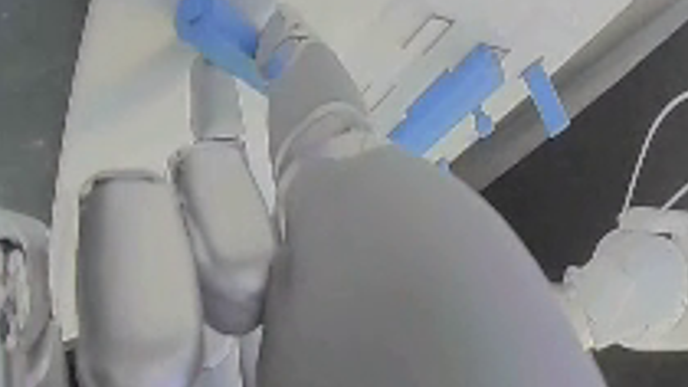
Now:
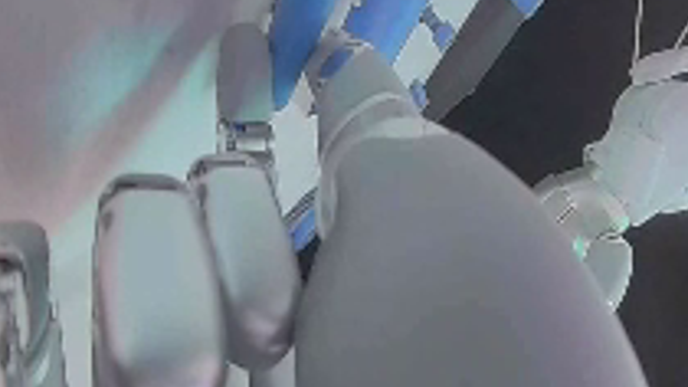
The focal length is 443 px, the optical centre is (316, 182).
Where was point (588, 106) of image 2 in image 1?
[575, 239]
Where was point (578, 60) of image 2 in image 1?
[573, 201]
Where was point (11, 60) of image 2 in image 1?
out of view
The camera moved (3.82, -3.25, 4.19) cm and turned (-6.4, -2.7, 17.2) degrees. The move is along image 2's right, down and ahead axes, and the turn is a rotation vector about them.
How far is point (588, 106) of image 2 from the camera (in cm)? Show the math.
Match in image 1: (575, 239)
Lens distortion: too large to triangulate
Estimated depth ≈ 64.6 cm
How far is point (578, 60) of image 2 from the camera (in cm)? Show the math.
Match in image 1: (573, 201)
Lens distortion: too large to triangulate
Estimated depth ≈ 63.6 cm
